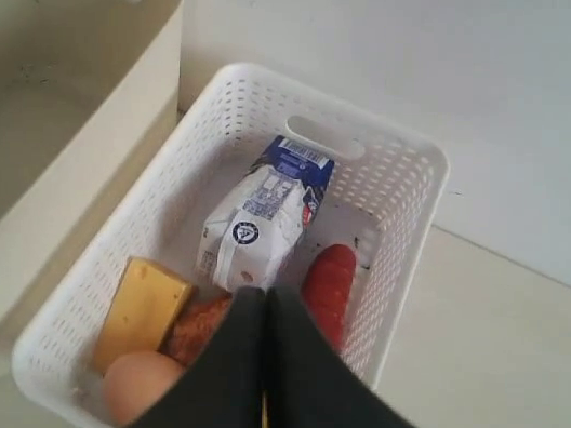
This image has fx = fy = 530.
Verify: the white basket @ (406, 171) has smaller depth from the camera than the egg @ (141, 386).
no
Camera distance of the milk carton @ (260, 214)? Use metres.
0.292 metres
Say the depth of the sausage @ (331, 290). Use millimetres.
319 millimetres
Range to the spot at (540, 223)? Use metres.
0.338 metres
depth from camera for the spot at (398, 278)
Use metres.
0.271 metres
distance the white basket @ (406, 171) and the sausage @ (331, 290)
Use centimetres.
8.4 centimetres
